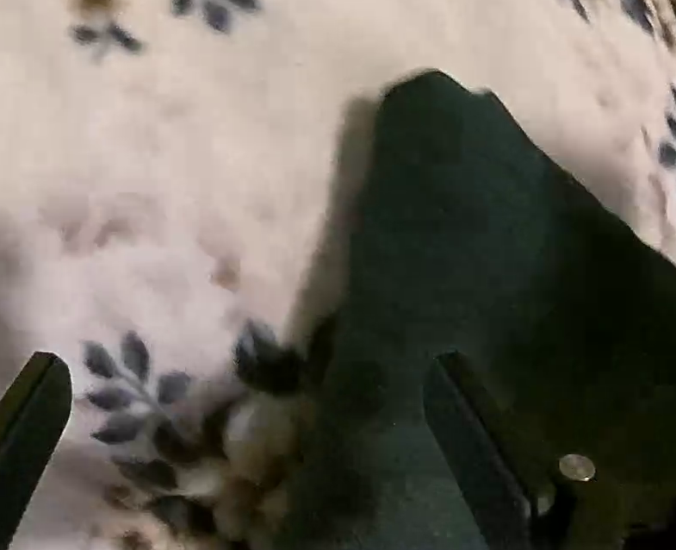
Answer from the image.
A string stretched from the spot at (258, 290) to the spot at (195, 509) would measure 8.7 cm.
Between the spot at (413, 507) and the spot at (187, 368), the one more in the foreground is the spot at (413, 507).
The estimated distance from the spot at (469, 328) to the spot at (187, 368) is 9.1 cm.
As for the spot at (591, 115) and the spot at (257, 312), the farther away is the spot at (591, 115).
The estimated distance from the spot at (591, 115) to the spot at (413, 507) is 20.4 cm.
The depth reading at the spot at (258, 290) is 17.2 cm.
